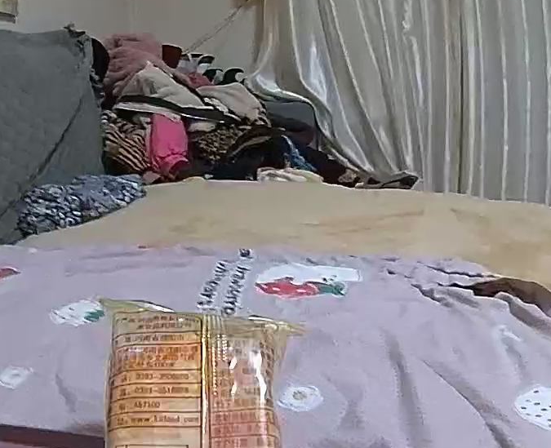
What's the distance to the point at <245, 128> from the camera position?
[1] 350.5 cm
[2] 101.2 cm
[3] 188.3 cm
3
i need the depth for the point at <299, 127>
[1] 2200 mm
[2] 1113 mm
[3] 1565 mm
1
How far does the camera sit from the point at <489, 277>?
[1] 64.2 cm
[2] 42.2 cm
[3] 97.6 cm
1
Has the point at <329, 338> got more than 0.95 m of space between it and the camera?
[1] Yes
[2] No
2
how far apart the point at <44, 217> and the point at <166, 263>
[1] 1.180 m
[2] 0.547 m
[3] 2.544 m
2
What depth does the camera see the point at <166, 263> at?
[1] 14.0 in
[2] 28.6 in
2
